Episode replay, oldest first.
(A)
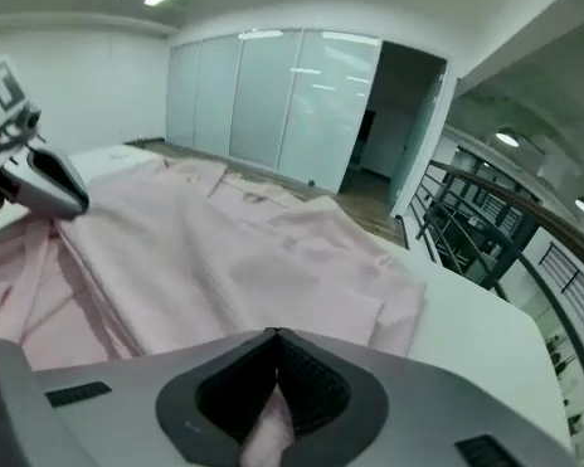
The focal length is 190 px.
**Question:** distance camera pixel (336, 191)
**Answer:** roughly 2.87 m

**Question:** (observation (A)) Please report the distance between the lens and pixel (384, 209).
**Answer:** roughly 2.71 m

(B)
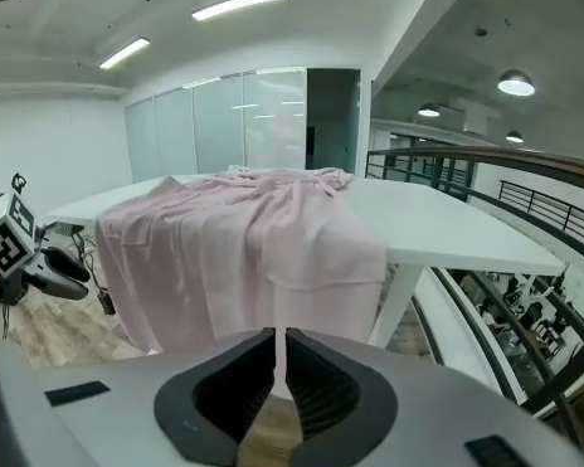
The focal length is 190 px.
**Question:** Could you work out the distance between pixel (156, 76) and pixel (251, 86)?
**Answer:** roughly 2.19 m

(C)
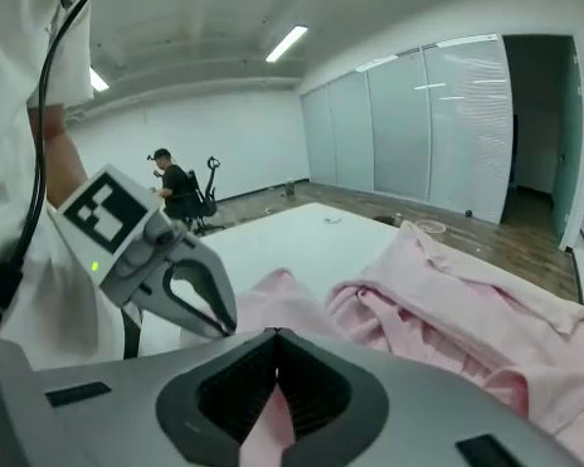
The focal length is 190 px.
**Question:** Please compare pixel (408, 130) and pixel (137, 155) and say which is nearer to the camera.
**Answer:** pixel (408, 130)

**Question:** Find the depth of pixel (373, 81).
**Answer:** roughly 2.64 m

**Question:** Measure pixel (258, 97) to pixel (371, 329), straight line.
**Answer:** roughly 4.90 m

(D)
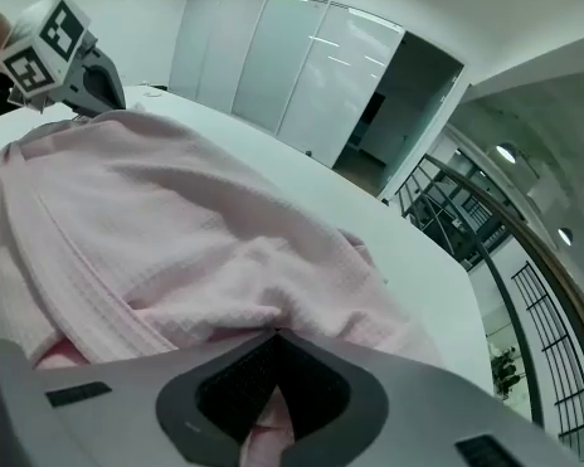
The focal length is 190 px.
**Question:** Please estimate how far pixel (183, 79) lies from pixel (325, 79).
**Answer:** roughly 2.87 m

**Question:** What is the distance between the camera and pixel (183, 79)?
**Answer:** roughly 2.89 m

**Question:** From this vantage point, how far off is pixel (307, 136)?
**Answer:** roughly 2.96 m

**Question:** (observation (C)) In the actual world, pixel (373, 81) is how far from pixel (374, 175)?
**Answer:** roughly 1.70 m

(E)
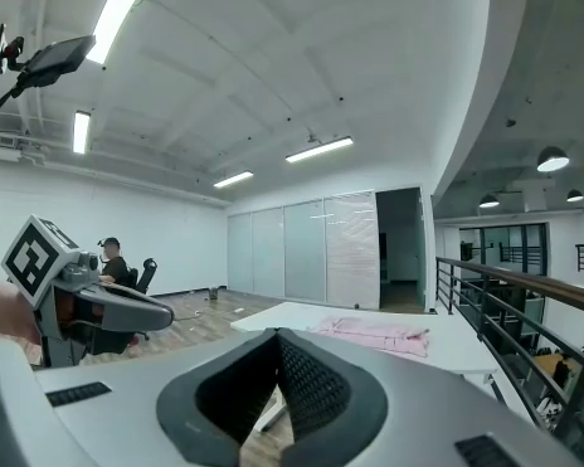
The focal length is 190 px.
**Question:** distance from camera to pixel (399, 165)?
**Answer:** roughly 2.64 m

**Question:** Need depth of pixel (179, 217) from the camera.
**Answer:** roughly 3.88 m

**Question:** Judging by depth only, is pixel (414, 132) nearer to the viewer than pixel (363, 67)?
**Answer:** no

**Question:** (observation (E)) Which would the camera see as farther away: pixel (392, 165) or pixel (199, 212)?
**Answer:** pixel (199, 212)

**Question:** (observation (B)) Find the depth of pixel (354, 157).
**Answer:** roughly 3.03 m

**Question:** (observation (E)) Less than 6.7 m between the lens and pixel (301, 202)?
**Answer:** yes

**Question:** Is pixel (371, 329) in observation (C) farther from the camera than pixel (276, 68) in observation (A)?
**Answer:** no

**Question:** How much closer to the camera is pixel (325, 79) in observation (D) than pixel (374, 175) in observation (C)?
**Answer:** 0.88 m

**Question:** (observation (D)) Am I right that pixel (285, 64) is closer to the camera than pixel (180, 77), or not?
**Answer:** yes

